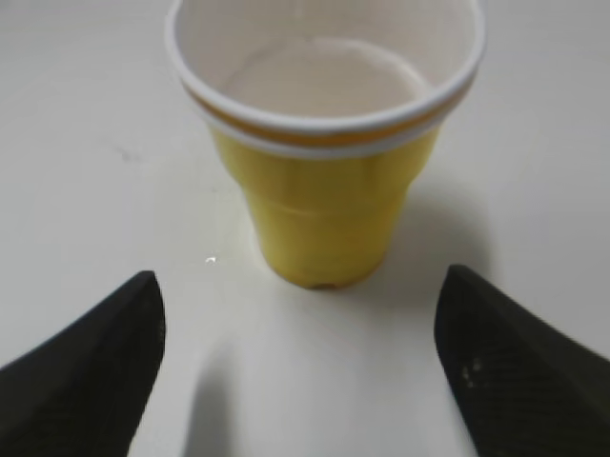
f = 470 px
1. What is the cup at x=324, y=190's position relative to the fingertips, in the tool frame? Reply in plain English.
To get to the cup at x=324, y=190: 0.2 inches to the right, 1.4 inches up and 0.3 inches back.
